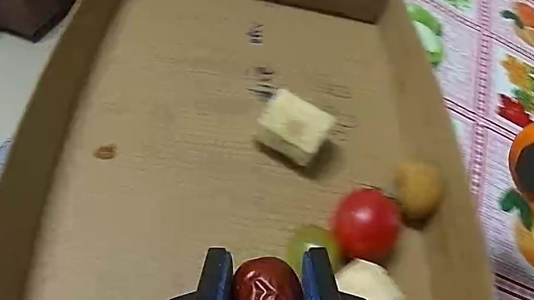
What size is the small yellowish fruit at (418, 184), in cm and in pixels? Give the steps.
Actual span ≈ 3.2 cm
Edge pixels: (418, 161), (418, 223)
Span in pixels = 223 − 161 = 62 px
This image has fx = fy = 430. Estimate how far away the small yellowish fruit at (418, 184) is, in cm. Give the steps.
Depth = focal length × actual span / span in pixels = 430 × 3.2 / 62 = 22.2 cm
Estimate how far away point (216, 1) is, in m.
0.30
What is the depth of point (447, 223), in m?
0.20
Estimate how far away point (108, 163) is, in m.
0.20
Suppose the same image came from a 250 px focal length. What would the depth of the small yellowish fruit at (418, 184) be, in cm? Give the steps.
Depth = focal length × actual span / span in pixels = 250 × 3.2 / 62 = 12.9 cm
